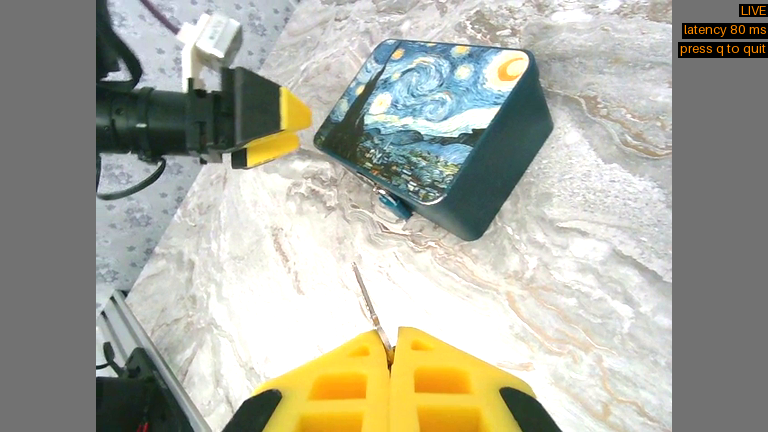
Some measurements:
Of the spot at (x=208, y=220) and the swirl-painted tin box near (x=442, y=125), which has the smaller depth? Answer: the swirl-painted tin box near (x=442, y=125)
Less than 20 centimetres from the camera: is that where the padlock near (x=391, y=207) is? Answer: no
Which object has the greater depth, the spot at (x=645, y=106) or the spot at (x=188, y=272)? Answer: the spot at (x=188, y=272)
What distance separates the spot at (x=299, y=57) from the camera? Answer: 62.3 centimetres
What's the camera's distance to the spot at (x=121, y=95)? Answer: 28.0 centimetres
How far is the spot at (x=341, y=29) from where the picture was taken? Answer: 57.7 centimetres
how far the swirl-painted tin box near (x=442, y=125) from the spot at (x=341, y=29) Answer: 42.1 centimetres
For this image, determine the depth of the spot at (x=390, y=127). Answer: 28.4 centimetres
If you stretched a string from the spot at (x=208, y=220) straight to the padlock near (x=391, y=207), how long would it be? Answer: 37.3 centimetres
